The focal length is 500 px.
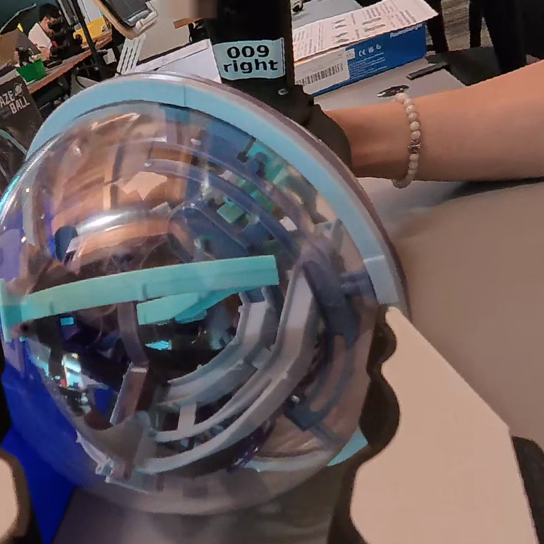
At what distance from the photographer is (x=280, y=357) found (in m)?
0.136

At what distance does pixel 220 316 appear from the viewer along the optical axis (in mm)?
139

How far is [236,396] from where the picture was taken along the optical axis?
0.137m

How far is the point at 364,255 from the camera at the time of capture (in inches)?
5.80

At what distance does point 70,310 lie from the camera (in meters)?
0.129

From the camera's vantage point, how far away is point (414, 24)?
0.770 m

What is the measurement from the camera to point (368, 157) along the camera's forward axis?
387 mm

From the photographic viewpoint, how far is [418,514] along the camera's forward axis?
73mm
